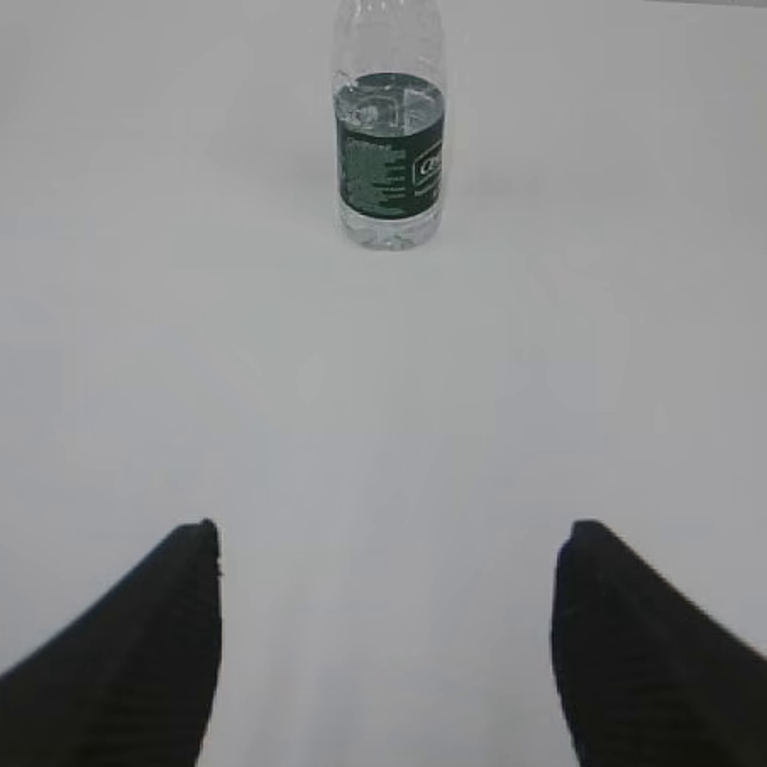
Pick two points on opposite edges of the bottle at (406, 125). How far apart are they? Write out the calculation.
Physical size ≈ 5.6 cm
Edge pixels: (336, 125), (444, 125)
Size in the image = 444 - 336 = 108 px
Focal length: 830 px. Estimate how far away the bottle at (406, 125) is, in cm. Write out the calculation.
Distance from the camera = focal length × physical size / size in the image = 830 × 5.6 / 108 = 43.0 cm
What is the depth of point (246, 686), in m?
0.329
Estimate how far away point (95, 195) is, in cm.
51.2
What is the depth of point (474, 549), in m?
0.365
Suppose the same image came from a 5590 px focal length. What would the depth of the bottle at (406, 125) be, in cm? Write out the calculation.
Distance from the camera = focal length × physical size / size in the image = 5590 × 5.6 / 108 = 289.9 cm
